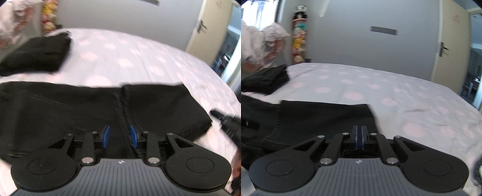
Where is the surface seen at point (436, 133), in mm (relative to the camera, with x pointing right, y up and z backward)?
(239, -101, -285)

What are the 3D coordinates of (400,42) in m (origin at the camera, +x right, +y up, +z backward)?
(0.603, 0.900, -1.473)

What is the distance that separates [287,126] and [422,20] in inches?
79.75

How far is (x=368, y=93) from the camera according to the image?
488mm

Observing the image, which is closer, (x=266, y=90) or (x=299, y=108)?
(x=299, y=108)

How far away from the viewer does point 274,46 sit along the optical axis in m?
1.08

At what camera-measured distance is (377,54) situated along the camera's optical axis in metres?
1.61

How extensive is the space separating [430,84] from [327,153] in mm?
994

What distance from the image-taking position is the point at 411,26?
1.32m

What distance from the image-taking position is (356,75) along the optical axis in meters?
0.72

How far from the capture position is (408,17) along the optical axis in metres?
1.27

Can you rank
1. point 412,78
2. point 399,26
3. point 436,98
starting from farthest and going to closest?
point 399,26 → point 412,78 → point 436,98

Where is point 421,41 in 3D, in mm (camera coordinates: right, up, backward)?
(954, 935, -1380)

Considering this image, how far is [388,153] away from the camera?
0.215 ft

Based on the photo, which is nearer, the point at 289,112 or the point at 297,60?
the point at 289,112

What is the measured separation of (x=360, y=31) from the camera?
4.959ft

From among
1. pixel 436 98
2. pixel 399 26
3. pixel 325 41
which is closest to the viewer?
pixel 436 98

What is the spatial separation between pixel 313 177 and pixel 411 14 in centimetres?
200.7

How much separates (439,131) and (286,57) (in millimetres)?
2161

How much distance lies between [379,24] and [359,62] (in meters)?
0.70

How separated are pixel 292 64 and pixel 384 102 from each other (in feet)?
6.33

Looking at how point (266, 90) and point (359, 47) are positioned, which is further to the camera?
point (359, 47)

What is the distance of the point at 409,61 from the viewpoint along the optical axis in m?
1.56
